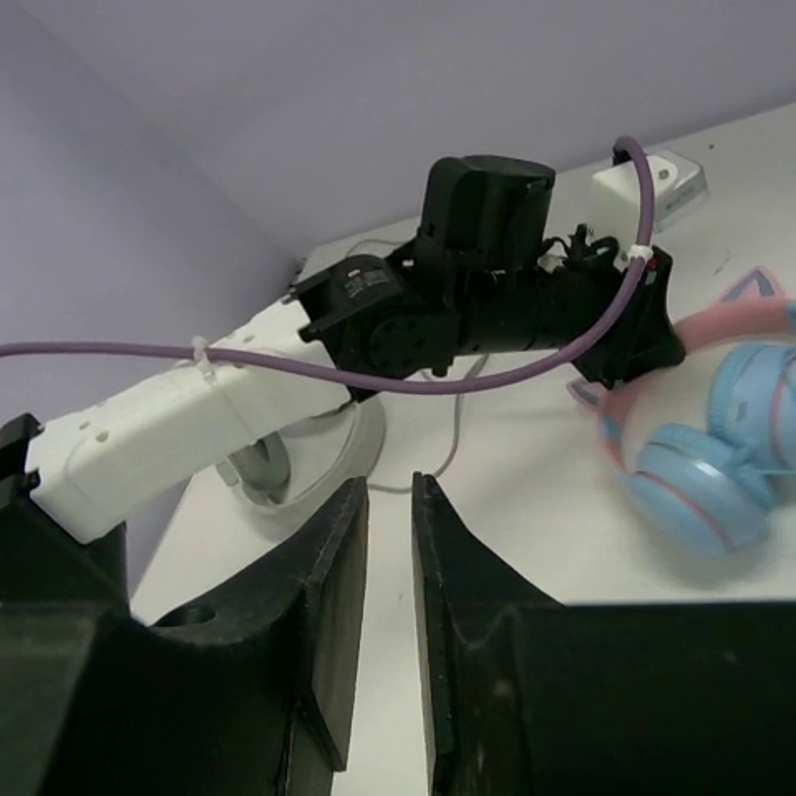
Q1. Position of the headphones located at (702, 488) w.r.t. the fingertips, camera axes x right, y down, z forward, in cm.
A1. [16.8, 2.9, 21.8]

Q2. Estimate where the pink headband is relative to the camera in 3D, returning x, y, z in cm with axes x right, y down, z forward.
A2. [24.7, -6.9, 47.2]

